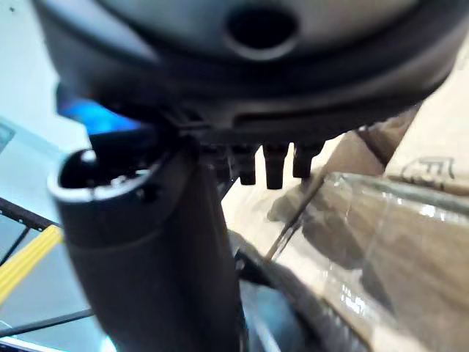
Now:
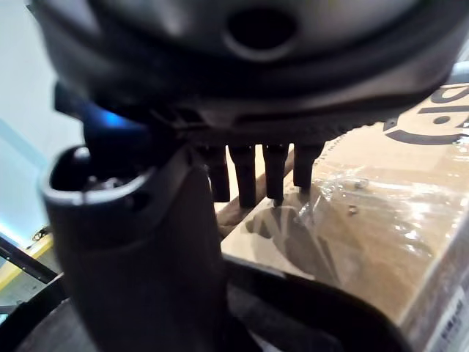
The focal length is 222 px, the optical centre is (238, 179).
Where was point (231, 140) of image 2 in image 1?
on the gripper
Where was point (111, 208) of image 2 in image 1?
on the gripper
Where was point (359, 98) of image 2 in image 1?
on the gripper
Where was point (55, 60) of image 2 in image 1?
on the gripper
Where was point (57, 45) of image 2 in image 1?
on the gripper
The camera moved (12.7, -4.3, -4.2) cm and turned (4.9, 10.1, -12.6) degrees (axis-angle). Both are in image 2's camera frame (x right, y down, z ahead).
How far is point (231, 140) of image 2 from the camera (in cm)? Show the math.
Match in image 1: it moves with the camera, so can't triangulate
Estimated depth ≈ 6.1 cm
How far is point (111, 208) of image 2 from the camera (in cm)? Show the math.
Match in image 1: it moves with the camera, so can't triangulate
Estimated depth ≈ 4.6 cm
